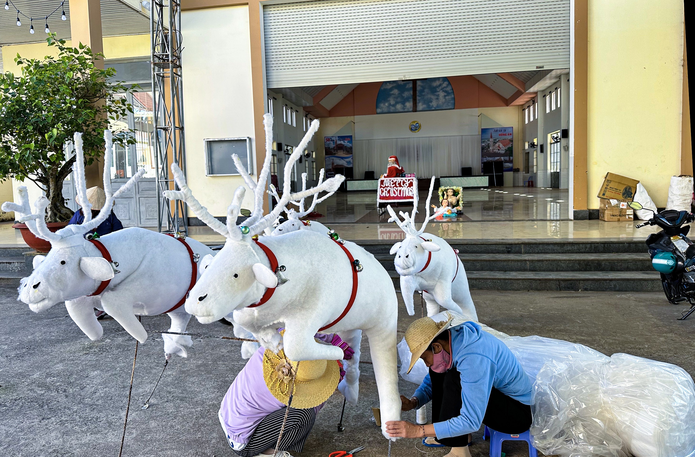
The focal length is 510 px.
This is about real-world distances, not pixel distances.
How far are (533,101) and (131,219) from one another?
16.3 meters

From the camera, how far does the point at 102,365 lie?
3480 mm

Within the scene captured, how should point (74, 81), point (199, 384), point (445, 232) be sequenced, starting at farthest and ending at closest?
point (445, 232), point (74, 81), point (199, 384)

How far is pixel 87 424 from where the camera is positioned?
2.66 metres

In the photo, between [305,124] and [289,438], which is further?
[305,124]

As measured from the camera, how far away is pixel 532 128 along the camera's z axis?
20.4 metres

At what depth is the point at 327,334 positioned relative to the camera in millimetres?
2088

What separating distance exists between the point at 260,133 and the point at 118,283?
7244 millimetres

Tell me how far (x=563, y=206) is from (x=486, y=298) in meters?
5.93

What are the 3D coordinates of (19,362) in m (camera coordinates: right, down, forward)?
(-2.33, 0.95, 3.59)

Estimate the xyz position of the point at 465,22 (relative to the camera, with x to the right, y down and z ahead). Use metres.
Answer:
(1.96, -3.41, 8.41)

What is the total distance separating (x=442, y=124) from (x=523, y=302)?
1944 centimetres

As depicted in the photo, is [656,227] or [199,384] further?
[656,227]

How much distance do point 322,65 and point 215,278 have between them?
26.4 ft

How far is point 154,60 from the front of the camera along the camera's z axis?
7301mm

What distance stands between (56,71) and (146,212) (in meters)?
4.79

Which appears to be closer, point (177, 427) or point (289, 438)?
point (289, 438)

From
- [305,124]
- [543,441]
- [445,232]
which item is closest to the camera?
[543,441]

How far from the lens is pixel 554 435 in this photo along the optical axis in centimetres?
211

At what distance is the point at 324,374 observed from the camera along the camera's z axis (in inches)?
81.0

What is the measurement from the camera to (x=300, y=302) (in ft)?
5.25

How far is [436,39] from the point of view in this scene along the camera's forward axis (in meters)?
8.52

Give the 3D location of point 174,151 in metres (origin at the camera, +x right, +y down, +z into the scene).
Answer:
(-2.48, -1.11, 7.27)
